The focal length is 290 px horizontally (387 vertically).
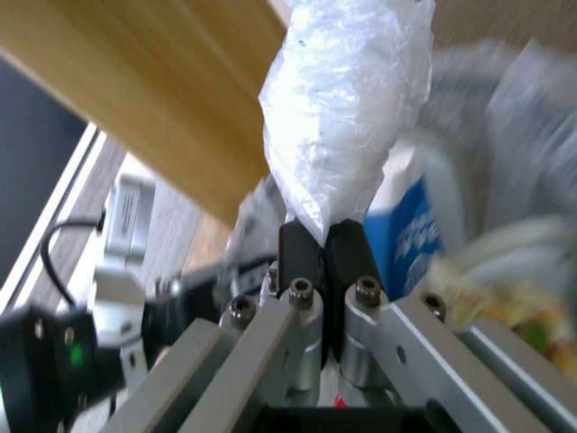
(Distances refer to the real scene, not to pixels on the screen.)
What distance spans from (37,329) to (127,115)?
1.085ft

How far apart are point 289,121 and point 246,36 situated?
524mm

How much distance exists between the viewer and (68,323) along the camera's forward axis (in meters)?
0.155

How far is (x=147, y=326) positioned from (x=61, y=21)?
0.376m

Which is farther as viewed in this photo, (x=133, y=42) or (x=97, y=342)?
(x=133, y=42)

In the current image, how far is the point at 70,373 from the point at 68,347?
1.2cm

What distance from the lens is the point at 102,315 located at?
6.20 inches

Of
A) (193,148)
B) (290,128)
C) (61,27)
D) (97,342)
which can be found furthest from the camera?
(193,148)

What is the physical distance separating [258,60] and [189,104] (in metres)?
0.180

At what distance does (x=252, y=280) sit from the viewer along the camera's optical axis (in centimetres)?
19.5

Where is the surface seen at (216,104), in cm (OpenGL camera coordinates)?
(-13.4, 15.2, -52.1)

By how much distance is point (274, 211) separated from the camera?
0.644 feet

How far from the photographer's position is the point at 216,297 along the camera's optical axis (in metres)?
0.185

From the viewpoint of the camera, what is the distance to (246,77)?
569 millimetres

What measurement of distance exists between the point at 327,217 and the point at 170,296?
0.107 meters

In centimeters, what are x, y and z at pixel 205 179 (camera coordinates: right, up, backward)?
(-14.7, 4.9, -50.2)

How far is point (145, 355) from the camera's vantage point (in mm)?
170

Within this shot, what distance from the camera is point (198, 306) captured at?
0.580 ft

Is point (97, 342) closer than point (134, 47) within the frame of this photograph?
Yes

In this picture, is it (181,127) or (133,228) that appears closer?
(133,228)

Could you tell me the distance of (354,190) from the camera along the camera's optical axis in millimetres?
118

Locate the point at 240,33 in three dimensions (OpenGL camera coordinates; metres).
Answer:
(-0.099, 0.268, -0.564)

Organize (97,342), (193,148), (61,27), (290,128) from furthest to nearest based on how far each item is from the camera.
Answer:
(193,148), (61,27), (97,342), (290,128)
